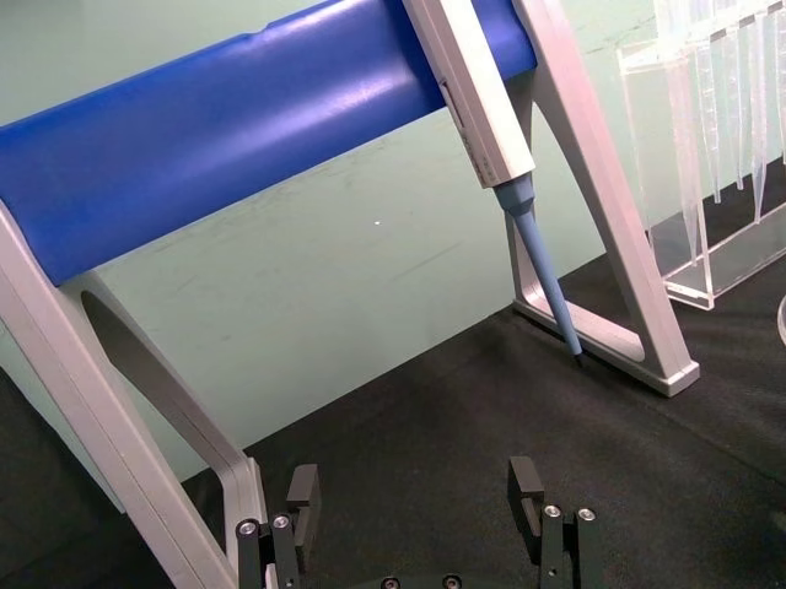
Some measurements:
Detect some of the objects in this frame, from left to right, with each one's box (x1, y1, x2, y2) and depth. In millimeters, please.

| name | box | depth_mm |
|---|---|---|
| white pipette | [404, 0, 582, 364] | 220 |
| clear acrylic rack | [618, 0, 786, 309] | 344 |
| clear plastic pipette | [655, 0, 701, 265] | 300 |
| clear plastic pipette | [689, 0, 722, 204] | 349 |
| clear plastic pipette | [715, 0, 747, 190] | 381 |
| clear plastic pipette | [749, 2, 768, 223] | 351 |

